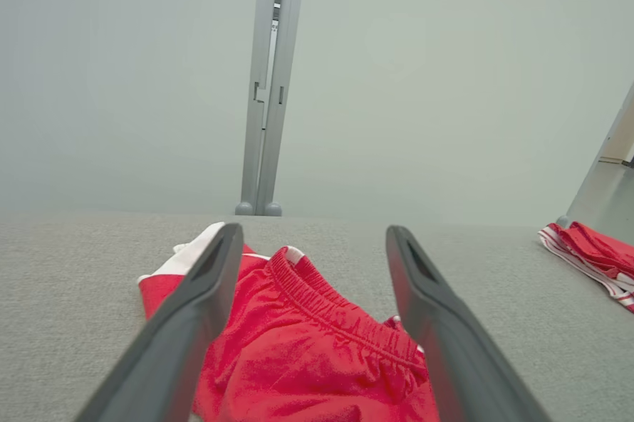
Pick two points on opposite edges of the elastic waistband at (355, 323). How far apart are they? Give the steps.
True size: about 12.3 cm
Edge pixels: (270, 258), (410, 365)
Size in pixels = sqrt((410 - 270)^2 + (365 - 258)^2) = 176 px
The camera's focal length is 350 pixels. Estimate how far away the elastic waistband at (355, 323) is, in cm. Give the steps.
Distance from the camera = focal length * true size / size in pixels = 350 * 12.3 / 176 = 24.5 cm
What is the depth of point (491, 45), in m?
0.761
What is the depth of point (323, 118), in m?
0.750
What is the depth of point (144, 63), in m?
0.622
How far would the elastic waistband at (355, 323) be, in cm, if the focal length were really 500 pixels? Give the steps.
Distance from the camera = focal length * true size / size in pixels = 500 * 12.3 / 176 = 34.9 cm
